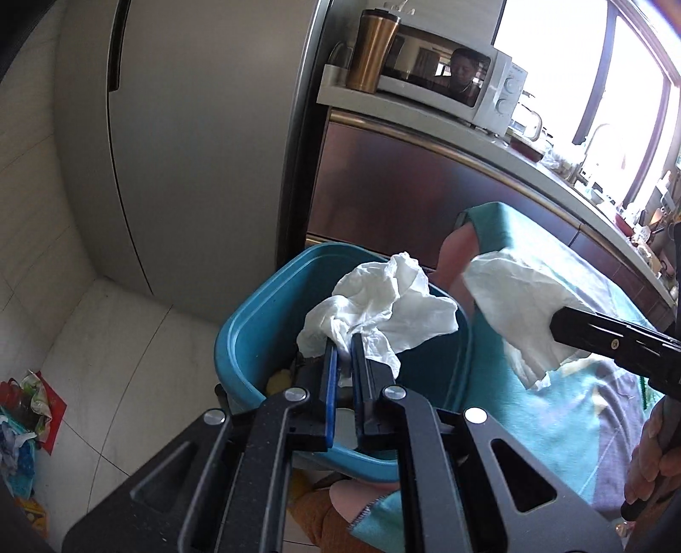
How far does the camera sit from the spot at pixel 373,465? 12.8 cm.
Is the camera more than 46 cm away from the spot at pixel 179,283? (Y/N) Y
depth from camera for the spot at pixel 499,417 The camera is 12.4 cm from the spot at pixel 499,417.
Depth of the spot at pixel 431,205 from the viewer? The depth is 55.2 cm.
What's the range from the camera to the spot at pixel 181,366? That's 71.7 cm.
